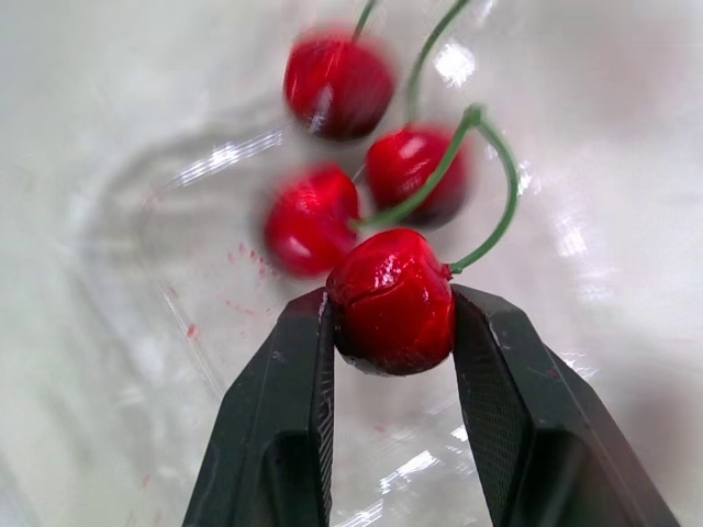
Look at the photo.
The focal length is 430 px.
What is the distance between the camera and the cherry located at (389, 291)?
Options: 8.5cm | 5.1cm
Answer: 8.5cm
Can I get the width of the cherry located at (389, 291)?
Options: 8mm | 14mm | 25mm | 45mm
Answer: 25mm
